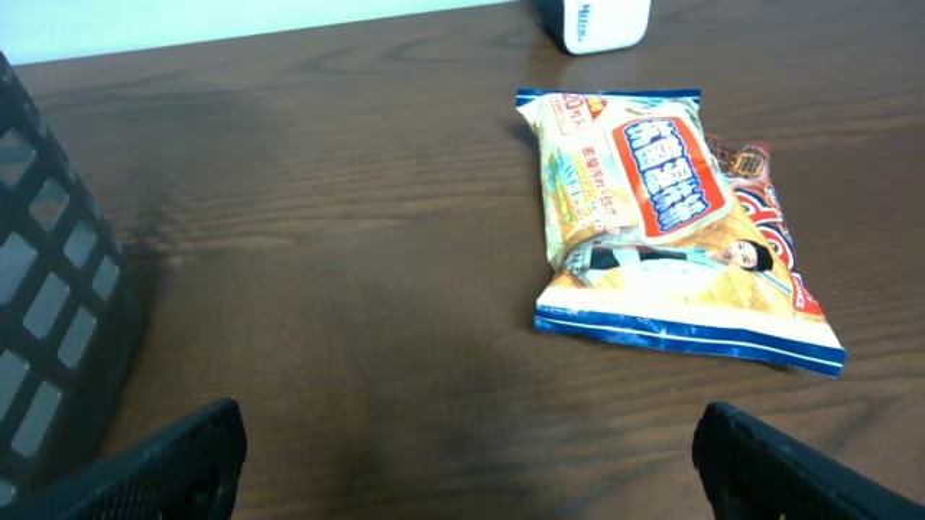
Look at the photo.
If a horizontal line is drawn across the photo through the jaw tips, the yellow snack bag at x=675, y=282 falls above it.
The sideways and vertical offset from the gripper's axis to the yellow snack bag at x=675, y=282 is 9.4 cm to the right and 2.9 cm down.
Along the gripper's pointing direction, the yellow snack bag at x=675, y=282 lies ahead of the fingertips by 11.3 cm.
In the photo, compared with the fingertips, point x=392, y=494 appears lower.
